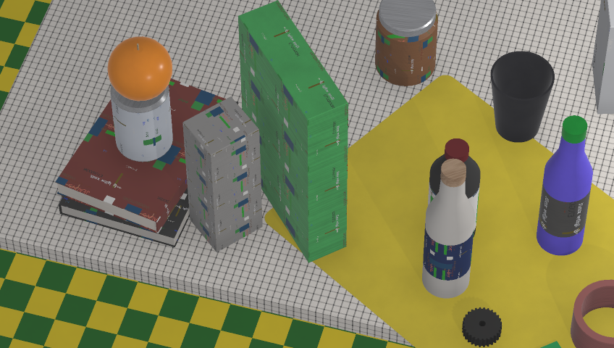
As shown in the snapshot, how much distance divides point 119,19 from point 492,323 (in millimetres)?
709

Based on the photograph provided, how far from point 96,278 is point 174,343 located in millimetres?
189

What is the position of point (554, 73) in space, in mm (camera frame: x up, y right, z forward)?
(135, 335, 3220)

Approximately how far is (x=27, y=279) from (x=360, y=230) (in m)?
1.091

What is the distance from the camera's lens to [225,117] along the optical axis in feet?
9.568

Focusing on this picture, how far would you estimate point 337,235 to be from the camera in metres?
3.019

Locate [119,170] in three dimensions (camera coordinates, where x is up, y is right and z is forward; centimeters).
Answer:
(0.4, -24.1, 306.8)

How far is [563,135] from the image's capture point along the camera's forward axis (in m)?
2.879

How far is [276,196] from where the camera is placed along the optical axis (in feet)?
10.005

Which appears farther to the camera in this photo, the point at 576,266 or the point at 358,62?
the point at 358,62

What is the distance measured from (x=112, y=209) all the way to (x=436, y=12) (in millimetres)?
505

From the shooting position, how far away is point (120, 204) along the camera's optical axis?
3035mm

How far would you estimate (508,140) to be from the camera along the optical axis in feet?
10.335

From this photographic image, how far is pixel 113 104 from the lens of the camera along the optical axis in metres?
3.008

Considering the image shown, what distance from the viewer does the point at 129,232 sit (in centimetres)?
306.4

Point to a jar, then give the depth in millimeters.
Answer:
[406, 40], 3128 millimeters

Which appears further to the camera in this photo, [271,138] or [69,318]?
[69,318]

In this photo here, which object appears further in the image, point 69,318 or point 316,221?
point 69,318
